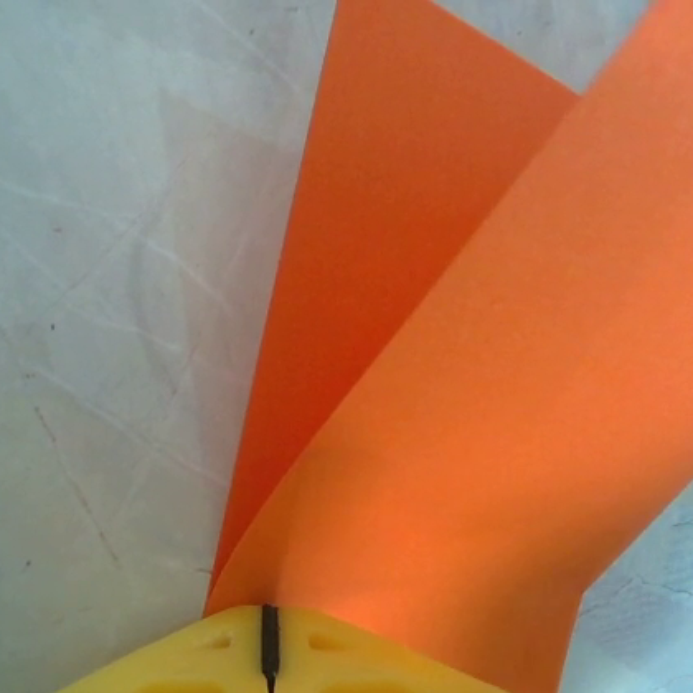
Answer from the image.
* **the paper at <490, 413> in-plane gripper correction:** Right: 3.6 centimetres, then up: 2.4 centimetres
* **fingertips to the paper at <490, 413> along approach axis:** 2.6 centimetres
